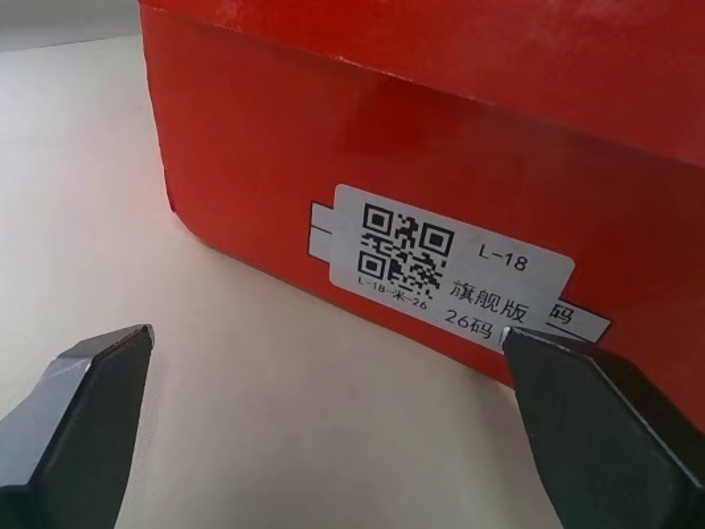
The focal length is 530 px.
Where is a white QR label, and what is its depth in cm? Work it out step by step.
Location: (445, 265)
Edge pixels: (330, 236), (552, 310)
Size in the image = sqrt((552 - 330)^2 + (310 - 236)^2) = 234 px
Real size: about 4.9 cm
Distance from the camera = focal length * real size / size in the image = 530 * 4.9 / 234 = 11.1 cm
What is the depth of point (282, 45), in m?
0.09
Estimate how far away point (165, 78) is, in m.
0.12
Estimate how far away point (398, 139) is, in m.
0.09
